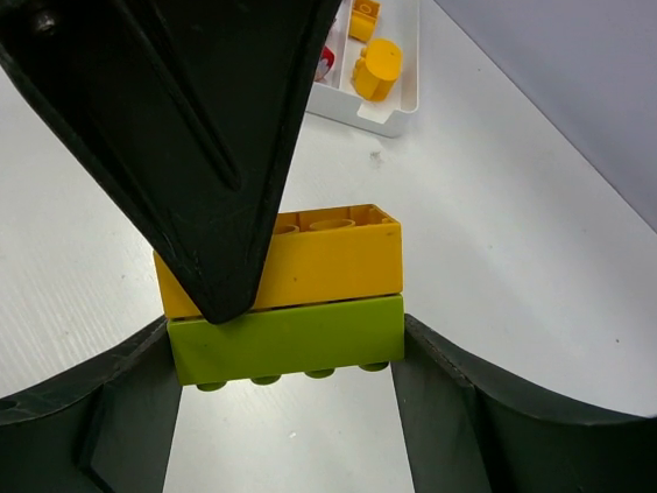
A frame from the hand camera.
<question>What's your best estimate of how long the wide lime brick at pixel (346, 332) is?</question>
<answer>2.5in.</answer>
<question>Is the wide lime brick at pixel (346, 332) nearer to the camera than the shallow white plastic tray, or the other way round?</question>
<answer>The wide lime brick.</answer>
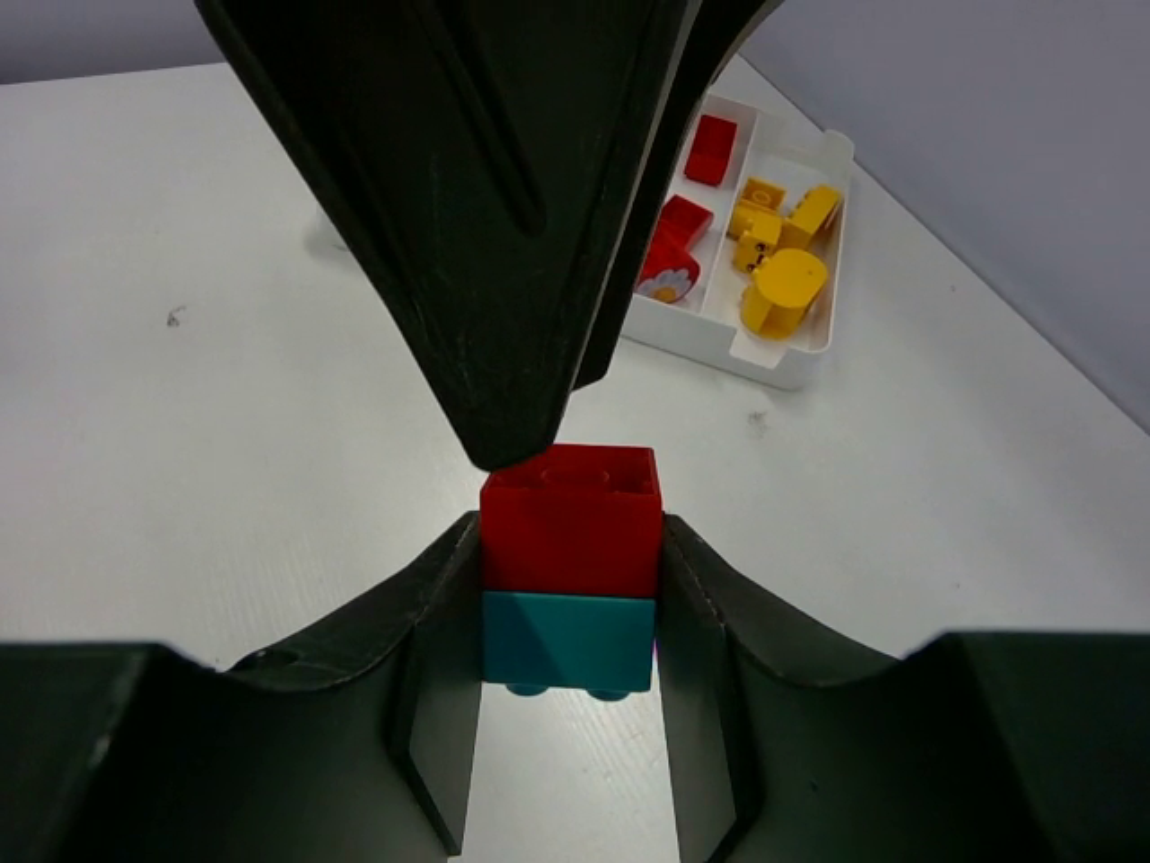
<question>What's your best estimate of how long the teal brick is?</question>
<answer>1.2in.</answer>
<question>Is the shallow white plastic tray nearer to the camera than the red lego at pixel (572, 516), or the other way round?</question>
<answer>The red lego.</answer>
